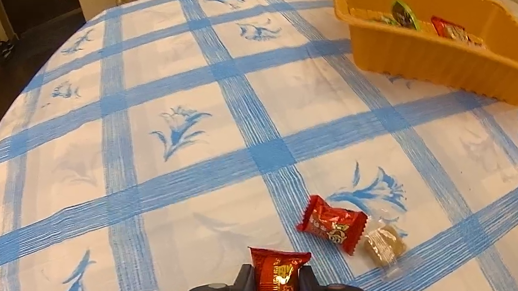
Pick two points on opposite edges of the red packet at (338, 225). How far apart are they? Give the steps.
True size: about 3.6 cm
Edge pixels: (305, 210), (360, 235)
Size in pixels = sqrt((360 - 305)^2 + (235 - 210)^2) = 60 px
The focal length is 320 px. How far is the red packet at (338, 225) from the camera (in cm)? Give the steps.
Depth = focal length * true size / size in pixels = 320 * 3.6 / 60 = 19.2 cm
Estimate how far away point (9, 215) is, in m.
0.200
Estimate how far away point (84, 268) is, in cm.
18.3
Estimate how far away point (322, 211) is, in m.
0.188
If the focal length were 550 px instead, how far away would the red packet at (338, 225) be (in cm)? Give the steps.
Depth = focal length * true size / size in pixels = 550 * 3.6 / 60 = 33.0 cm
